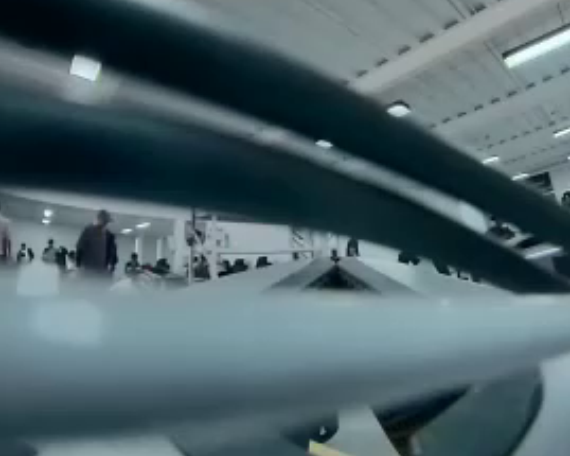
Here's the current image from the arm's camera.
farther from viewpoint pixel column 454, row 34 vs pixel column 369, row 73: pixel column 369, row 73
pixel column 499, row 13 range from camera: 1.7 meters
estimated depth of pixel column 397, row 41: 2.2 meters
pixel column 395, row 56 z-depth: 2.4 meters
